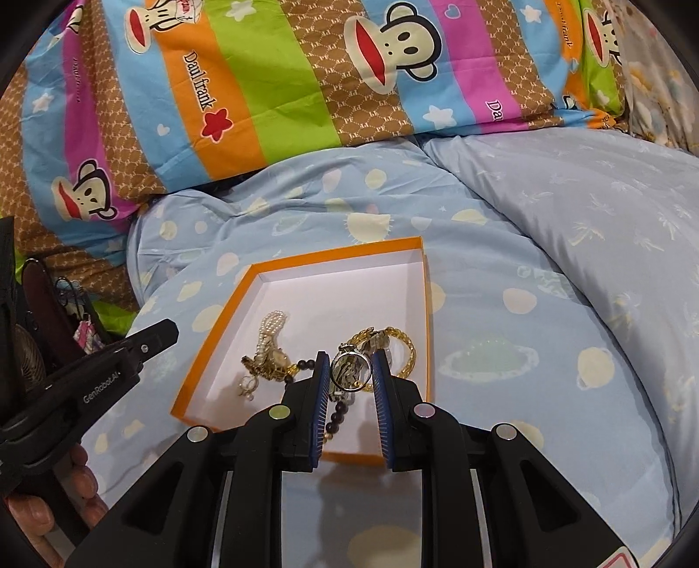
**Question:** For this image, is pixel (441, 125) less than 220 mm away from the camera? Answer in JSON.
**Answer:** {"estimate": false}

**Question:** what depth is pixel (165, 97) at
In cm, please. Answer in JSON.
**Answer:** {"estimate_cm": 34.4}

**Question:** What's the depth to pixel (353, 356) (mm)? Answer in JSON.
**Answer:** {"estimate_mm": 196}

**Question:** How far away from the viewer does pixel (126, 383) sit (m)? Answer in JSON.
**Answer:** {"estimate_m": 0.086}

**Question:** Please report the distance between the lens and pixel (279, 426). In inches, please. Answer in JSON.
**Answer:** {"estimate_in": 2.8}

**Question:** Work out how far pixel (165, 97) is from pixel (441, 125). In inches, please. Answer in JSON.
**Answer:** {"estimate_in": 22.6}

